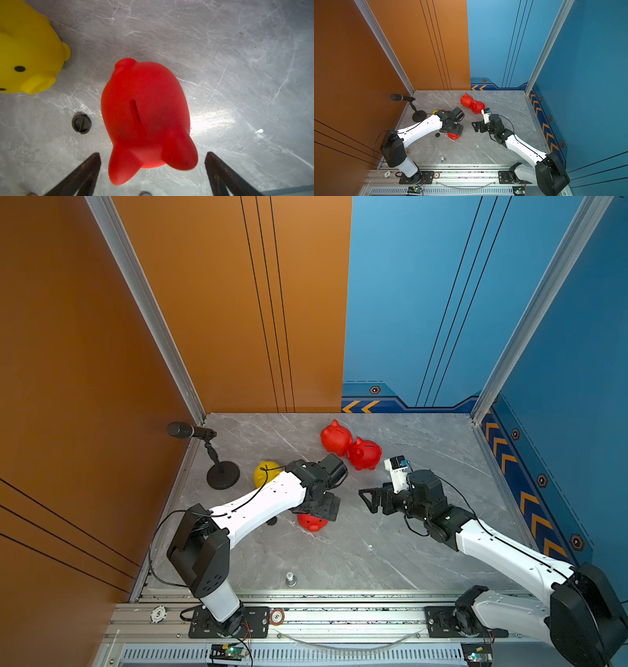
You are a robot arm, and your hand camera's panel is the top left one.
the red piggy bank at 146,115 vertical alignment error from the gripper axis, hand camera (inches; count down as positive) = -1.2
the black plug disc at 81,122 horizontal offset from tool tip (inches; positive means right) = -5.2
lateral correction for the red piggy bank at 146,115 (inches; positive means right) = -0.3
